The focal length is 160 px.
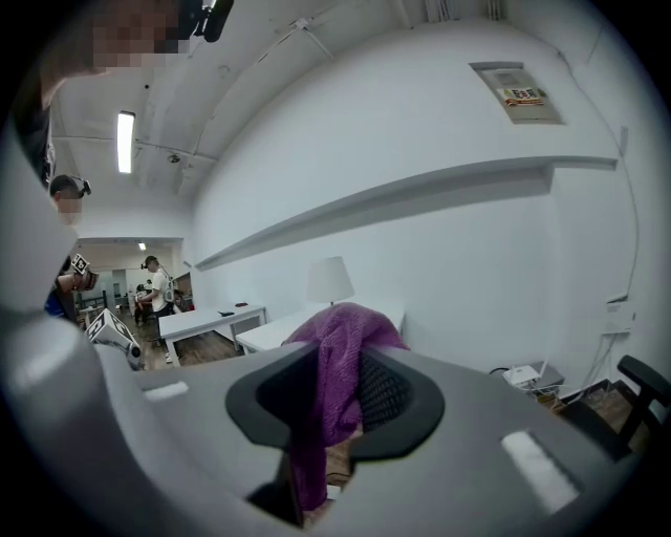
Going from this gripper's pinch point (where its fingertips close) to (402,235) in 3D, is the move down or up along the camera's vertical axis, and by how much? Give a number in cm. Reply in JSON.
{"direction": "up", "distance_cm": 21.1}

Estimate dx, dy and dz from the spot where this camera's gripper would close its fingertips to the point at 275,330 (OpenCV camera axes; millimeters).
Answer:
(-357, 330, 720)

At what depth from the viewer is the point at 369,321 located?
0.102 m

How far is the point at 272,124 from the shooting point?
3.984 ft

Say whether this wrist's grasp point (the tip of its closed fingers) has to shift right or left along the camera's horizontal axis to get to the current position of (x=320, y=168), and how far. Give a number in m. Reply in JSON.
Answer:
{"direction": "left", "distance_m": 0.115}

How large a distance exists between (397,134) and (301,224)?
0.894 metres

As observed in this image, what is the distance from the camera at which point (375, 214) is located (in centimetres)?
89.3

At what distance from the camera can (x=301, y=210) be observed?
3.405ft

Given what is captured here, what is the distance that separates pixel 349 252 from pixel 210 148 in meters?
2.710

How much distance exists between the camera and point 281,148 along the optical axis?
113.5cm

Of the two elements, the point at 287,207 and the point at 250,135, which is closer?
the point at 287,207

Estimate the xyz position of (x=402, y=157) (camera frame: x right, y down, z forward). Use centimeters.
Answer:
(32.3, -54.2, 68.6)

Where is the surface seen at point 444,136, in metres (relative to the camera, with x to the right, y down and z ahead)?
(0.519, -0.628, 0.565)

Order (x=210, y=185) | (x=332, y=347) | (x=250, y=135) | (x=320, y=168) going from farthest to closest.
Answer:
(x=210, y=185) → (x=250, y=135) → (x=320, y=168) → (x=332, y=347)

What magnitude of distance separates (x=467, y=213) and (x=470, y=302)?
46.1 centimetres

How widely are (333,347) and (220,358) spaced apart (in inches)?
101.59

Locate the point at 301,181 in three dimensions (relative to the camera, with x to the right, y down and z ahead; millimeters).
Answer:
(-265, -583, 1031)

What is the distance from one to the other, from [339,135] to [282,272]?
3.762ft

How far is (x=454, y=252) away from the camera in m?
0.702

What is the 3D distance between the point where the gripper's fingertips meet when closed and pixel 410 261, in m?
0.820

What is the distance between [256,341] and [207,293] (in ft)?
8.979

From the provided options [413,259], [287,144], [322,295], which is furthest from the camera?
[287,144]

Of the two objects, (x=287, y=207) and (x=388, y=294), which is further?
(x=287, y=207)

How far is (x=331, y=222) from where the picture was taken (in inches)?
41.58

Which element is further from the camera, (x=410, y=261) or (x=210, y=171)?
(x=210, y=171)

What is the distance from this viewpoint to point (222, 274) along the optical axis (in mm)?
2044

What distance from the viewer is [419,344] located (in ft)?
2.675
